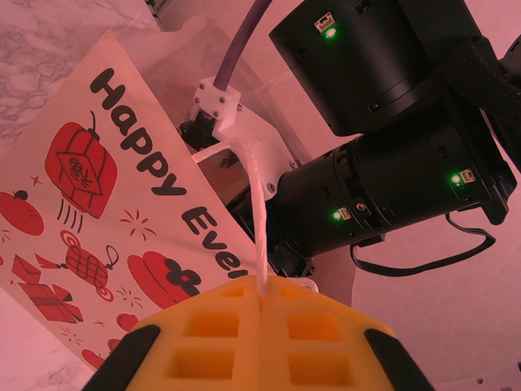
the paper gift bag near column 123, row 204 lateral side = left
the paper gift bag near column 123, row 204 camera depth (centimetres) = 17.6
